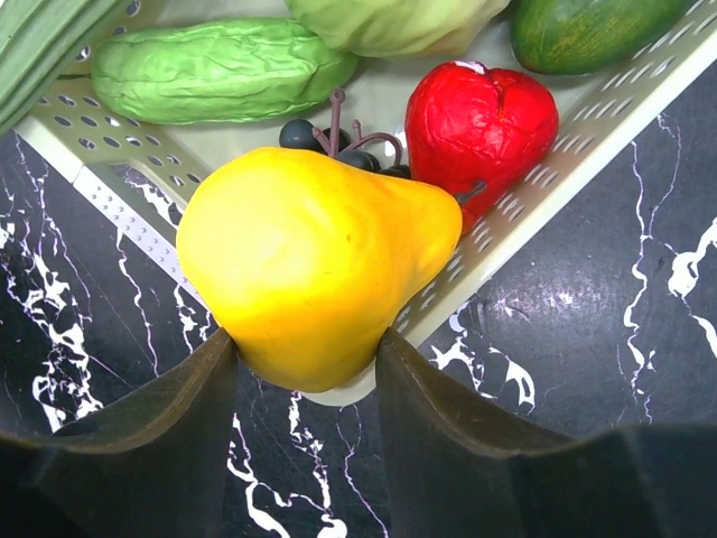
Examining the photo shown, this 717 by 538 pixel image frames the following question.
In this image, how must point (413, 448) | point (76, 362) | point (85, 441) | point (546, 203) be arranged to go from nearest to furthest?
point (85, 441), point (413, 448), point (546, 203), point (76, 362)

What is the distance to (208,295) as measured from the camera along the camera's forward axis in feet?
0.394

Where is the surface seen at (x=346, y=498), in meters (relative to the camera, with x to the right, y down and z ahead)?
(-0.008, 0.139, 0.294)

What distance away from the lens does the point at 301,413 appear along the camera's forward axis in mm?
286

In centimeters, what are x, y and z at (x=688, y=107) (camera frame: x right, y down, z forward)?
(14.0, -6.9, 21.9)

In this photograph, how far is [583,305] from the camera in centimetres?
24.5

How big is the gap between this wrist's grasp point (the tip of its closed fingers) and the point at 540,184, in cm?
9.6

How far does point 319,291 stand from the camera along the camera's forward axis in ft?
0.366

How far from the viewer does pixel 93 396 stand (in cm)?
31.3

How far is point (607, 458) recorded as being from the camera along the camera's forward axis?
0.039 metres

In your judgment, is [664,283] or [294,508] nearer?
[664,283]

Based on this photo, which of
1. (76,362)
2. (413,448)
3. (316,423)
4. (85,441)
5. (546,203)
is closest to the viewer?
(85,441)

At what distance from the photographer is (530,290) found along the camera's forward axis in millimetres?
248

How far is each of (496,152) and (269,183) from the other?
9.8 cm

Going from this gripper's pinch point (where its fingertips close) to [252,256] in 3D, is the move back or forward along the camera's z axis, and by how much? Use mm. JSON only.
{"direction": "back", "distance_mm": 37}

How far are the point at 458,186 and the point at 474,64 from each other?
46 millimetres

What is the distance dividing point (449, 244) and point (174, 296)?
188mm

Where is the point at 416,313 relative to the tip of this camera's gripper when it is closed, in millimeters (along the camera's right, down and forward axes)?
(37, -4, 37)

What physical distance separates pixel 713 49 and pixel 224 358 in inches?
6.09

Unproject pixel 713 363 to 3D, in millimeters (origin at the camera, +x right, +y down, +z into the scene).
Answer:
(165, 44, 240)

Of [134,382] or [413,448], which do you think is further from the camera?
[134,382]

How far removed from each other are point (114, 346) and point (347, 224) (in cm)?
25.2

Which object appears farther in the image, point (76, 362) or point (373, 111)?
point (76, 362)

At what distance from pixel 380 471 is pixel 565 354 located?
0.402 ft

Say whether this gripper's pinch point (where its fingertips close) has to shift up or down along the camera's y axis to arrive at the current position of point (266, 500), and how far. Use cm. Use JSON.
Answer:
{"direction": "down", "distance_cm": 12.8}

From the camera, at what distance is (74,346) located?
307mm

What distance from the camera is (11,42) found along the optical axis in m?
0.160
